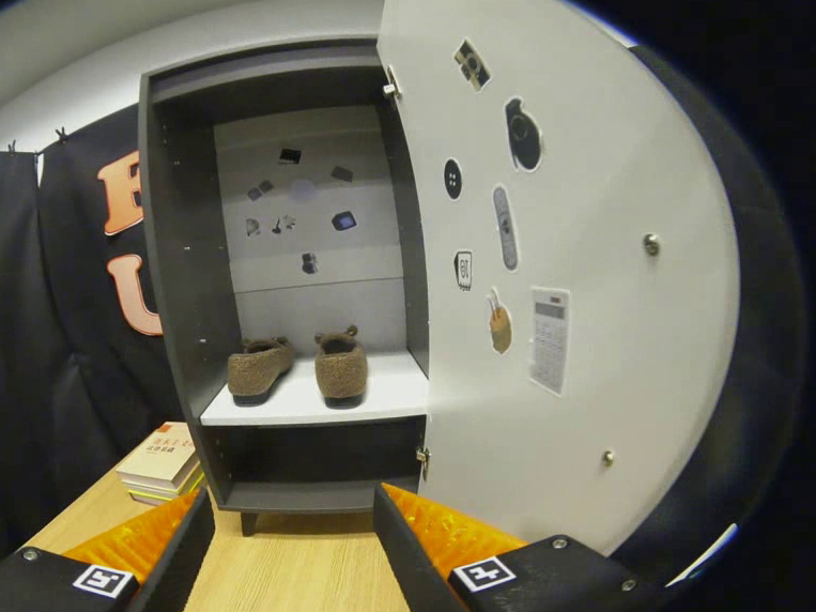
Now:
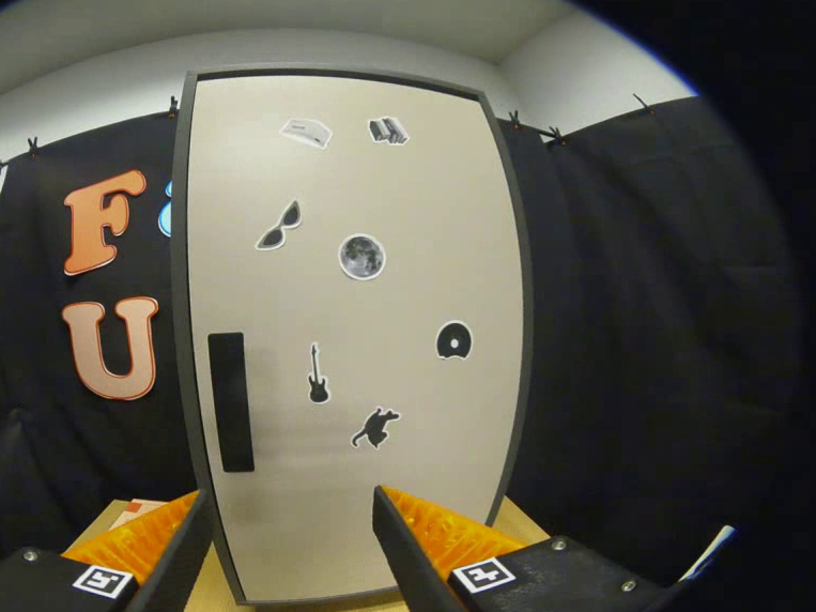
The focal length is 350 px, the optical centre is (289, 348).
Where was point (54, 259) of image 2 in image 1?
[95, 224]
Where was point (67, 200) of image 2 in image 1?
[100, 175]
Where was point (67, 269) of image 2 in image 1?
[107, 230]
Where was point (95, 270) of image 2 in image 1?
[130, 228]
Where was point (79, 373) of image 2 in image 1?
[125, 316]
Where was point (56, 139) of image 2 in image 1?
[81, 126]
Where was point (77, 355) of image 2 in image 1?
[122, 301]
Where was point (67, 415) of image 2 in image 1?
[118, 357]
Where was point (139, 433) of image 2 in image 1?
hidden
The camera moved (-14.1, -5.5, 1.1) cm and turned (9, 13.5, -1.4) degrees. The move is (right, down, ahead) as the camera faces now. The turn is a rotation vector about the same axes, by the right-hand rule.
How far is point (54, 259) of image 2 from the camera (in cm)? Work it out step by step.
Same point in image 1: (95, 224)
Lens distortion: too large to triangulate
Estimated depth ~ 79.8 cm
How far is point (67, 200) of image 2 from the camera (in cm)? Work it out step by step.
Same point in image 1: (100, 175)
Lens distortion: too large to triangulate
Estimated depth ~ 77.5 cm
